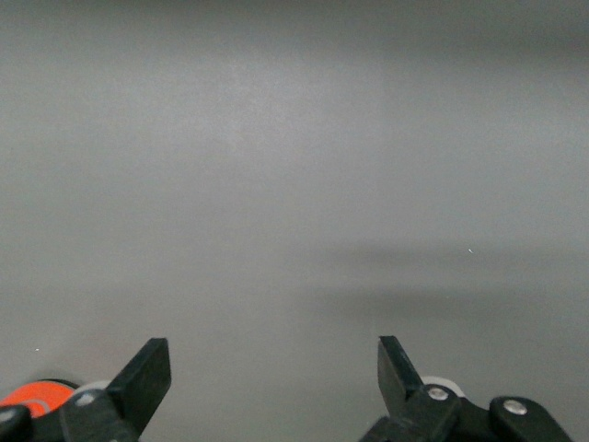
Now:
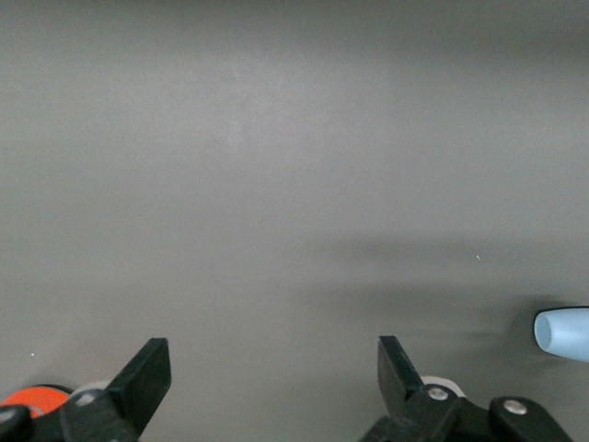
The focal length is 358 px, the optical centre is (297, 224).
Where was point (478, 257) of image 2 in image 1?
[471, 252]
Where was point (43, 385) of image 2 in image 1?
[49, 379]
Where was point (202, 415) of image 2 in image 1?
[203, 409]
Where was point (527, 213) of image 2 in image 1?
[520, 208]
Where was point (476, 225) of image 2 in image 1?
[469, 220]
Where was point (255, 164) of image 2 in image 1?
[253, 162]
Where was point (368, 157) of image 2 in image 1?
[363, 154]
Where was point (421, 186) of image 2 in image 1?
[415, 183]
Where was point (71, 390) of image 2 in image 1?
[76, 386]
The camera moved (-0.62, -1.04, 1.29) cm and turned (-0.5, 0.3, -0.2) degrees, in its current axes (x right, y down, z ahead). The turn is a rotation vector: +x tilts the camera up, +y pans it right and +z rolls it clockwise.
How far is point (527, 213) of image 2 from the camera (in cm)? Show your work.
Same point in image 1: (520, 208)
Lens distortion: small
Corrected for the turn = (520, 208) rotated by (0.5, -0.3, 0.2) degrees = (518, 206)
Disparity in x = 518 − 527 = -9 px, too small to triangulate
Depth ≈ 49.0 cm
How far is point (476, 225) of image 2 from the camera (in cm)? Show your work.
Same point in image 1: (469, 220)
Lens distortion: small
Corrected for the turn = (469, 220) rotated by (0.5, -0.3, 0.2) degrees = (467, 217)
Disparity in x = 467 − 476 = -9 px, too small to triangulate
Depth ≈ 49.8 cm
